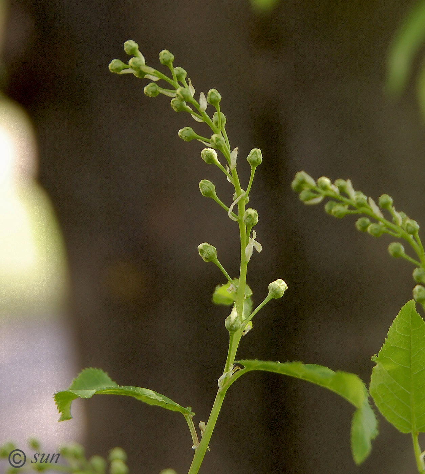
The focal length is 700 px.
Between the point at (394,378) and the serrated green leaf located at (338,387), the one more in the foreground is the serrated green leaf located at (338,387).
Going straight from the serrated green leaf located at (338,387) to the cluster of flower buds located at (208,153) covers 73 mm.
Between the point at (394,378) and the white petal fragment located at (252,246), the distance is 57 mm.
